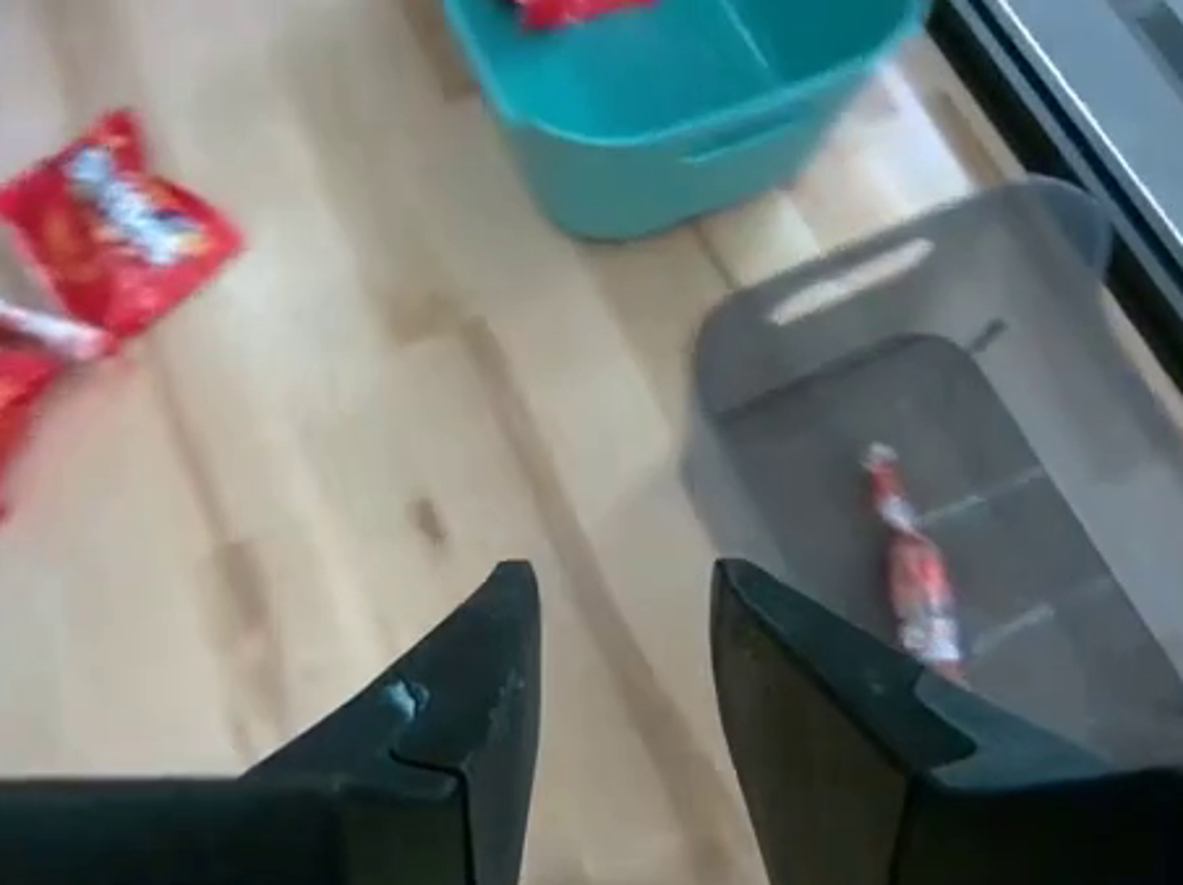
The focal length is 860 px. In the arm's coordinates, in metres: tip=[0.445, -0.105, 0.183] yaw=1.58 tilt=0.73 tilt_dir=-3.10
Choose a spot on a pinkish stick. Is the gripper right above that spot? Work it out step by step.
Pinkish stick: pixel (912, 562)
Going straight down, the gripper lands at: (614, 722)
Offset right in the image ≈ 0.100 m
Offset up in the image ≈ 0.050 m
Image right, in the arm's axes = (cos(yaw), sin(yaw)) = (cos(1.58), sin(1.58)) = (-0.009, 1.000)
Image up, in the arm's axes = (-sin(yaw), cos(yaw)) = (-1.000, -0.009)
Move = offset right * image right + offset up * image up = 0.100 * (-0.009, 1.000) + 0.050 * (-1.000, -0.009) = (-0.051, 0.100) m
New position = tip + move = (0.445, -0.105) + (-0.051, 0.100) = (0.394, -0.005) m
Length of the move = sqrt((-0.051)^2 + 0.100^2) = 0.112 m
Lined up (within 0.02 m)? 0.112 >= 0.02, so no
